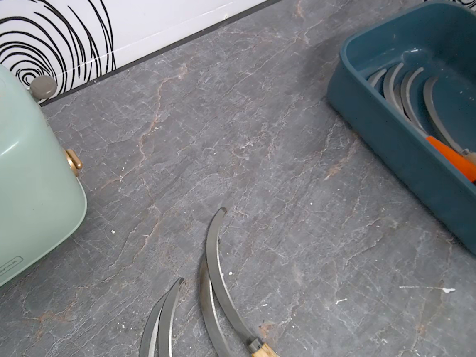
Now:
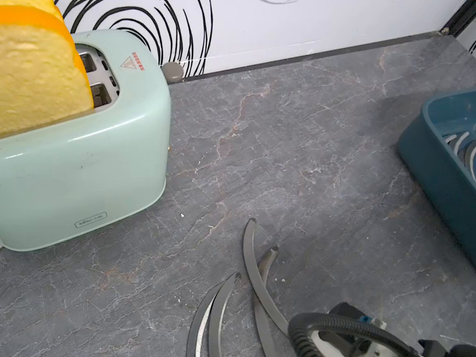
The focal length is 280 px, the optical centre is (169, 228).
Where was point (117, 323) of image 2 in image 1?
out of view
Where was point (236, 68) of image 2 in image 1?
[149, 54]
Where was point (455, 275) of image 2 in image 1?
[406, 218]
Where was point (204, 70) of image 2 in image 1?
[116, 64]
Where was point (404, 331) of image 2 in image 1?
[362, 292]
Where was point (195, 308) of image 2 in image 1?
[141, 330]
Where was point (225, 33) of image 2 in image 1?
[126, 20]
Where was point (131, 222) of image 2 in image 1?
[59, 255]
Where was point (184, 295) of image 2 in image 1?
[128, 319]
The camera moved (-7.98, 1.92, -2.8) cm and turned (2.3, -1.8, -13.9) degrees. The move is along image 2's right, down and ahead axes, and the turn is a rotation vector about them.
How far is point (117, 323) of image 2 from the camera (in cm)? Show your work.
Same point in image 1: out of view, so can't triangulate
Depth by eye ≈ 33.0 cm
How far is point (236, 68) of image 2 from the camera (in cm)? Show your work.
Same point in image 1: (149, 54)
Lens distortion: small, but non-square pixels can throw off triangulation
Depth by eye ≈ 55.5 cm
